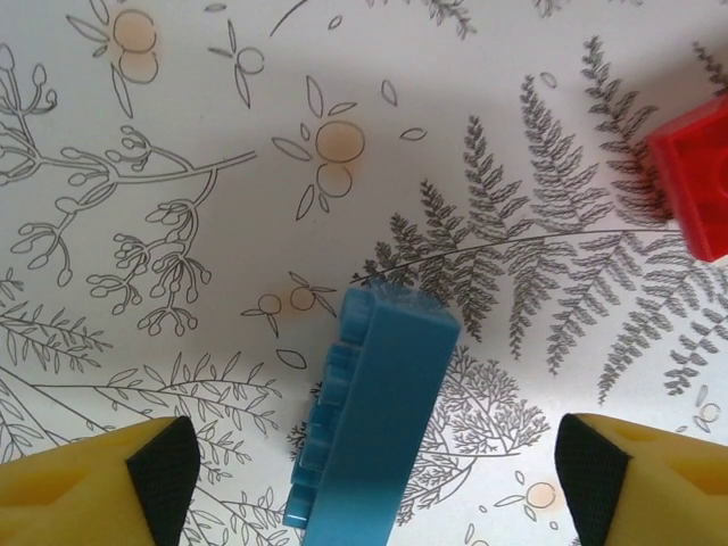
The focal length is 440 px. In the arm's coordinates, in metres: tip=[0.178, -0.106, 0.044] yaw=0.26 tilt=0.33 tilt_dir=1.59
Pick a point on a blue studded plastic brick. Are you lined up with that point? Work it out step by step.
Blue studded plastic brick: pixel (375, 414)
Where the gripper would land: (375, 429)
Error right in the image ≈ 0.000 m
Error up in the image ≈ 0.004 m
Image right, in the arm's axes = (cos(yaw), sin(yaw)) = (cos(0.26), sin(0.26)) = (0.966, 0.257)
Image up, in the arm's axes = (-sin(yaw), cos(yaw)) = (-0.257, 0.966)
Move = error right × image right + error up × image up = 0.000 × (0.966, 0.257) + 0.004 × (-0.257, 0.966) = (-0.001, 0.004) m
Target = tip + move = (0.178, -0.106) + (-0.001, 0.004) = (0.177, -0.102) m
Distance to move = √((-0.001)² + 0.004²) = 0.004 m
Lined up (within 0.02 m)? 0.004 < 0.02, so yes
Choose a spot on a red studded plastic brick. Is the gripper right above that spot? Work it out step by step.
Red studded plastic brick: pixel (695, 172)
Where the gripper would land: (375, 429)
Error right in the image ≈ 0.076 m
Error up in the image ≈ 0.055 m
Image right, in the arm's axes = (cos(yaw), sin(yaw)) = (cos(0.26), sin(0.26)) = (0.966, 0.257)
Image up, in the arm's axes = (-sin(yaw), cos(yaw)) = (-0.257, 0.966)
Move = error right × image right + error up × image up = 0.076 × (0.966, 0.257) + 0.055 × (-0.257, 0.966) = (0.059, 0.073) m
Target = tip + move = (0.178, -0.106) + (0.059, 0.073) = (0.237, -0.033) m
Distance to move = √(0.059² + 0.073²) = 0.094 m
Lined up (within 0.02 m)? 0.094 ≥ 0.02, so no
